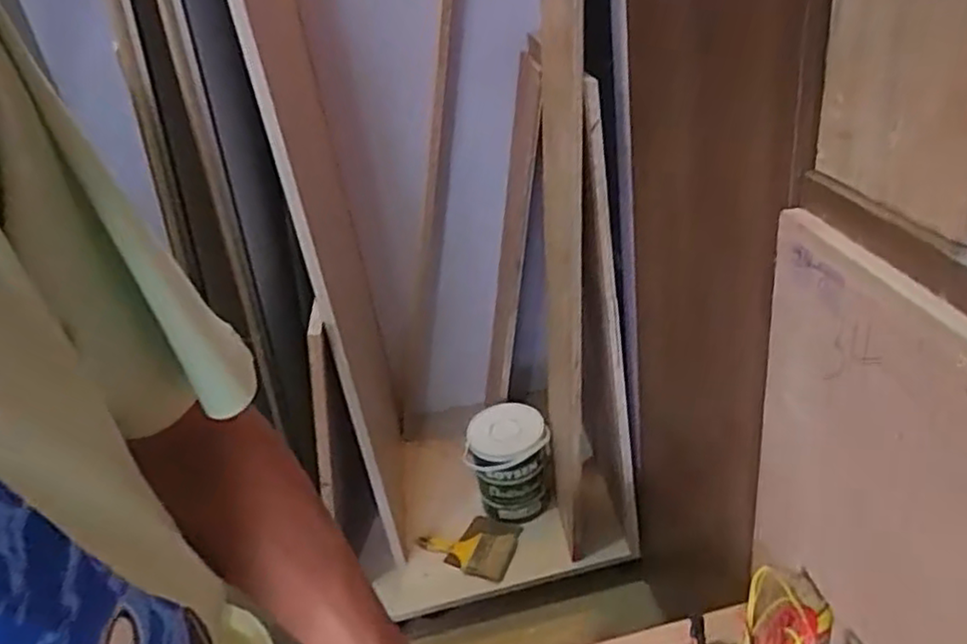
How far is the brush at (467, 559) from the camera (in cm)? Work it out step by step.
Opposite edges: (417, 541), (516, 546)
True span parallel to the image plane: about 21.8 cm
Span in the image = sqrt((516 - 417)^2 + (546 - 541)^2) = 99 px
Focal length: about 670 px
Depth = focal length * true span / span in the image = 670 * 21.8 / 99 = 147.5 cm
